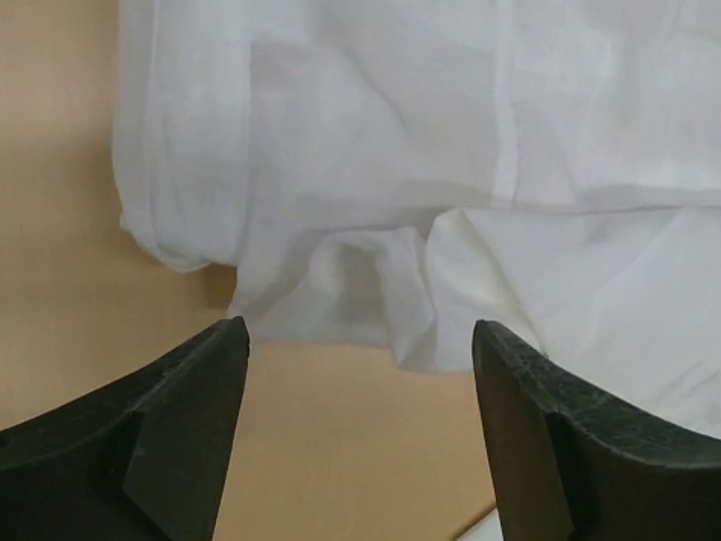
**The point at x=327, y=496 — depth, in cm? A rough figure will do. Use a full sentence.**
The point at x=327, y=496 sits 25 centimetres from the camera.

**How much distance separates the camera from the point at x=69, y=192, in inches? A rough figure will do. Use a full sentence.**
Seen from the camera, the point at x=69, y=192 lies at a depth of 8 inches.

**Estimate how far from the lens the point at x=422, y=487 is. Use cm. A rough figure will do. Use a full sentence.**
The point at x=422, y=487 appears at a camera distance of 27 centimetres.

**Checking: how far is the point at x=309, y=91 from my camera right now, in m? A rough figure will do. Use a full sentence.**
From the viewpoint of this photo, the point at x=309, y=91 is 0.21 metres away.

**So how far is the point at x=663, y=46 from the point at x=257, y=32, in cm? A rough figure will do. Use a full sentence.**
A straight line from the point at x=663, y=46 to the point at x=257, y=32 would be 18 centimetres long.

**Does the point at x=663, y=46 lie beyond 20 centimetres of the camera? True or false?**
True.

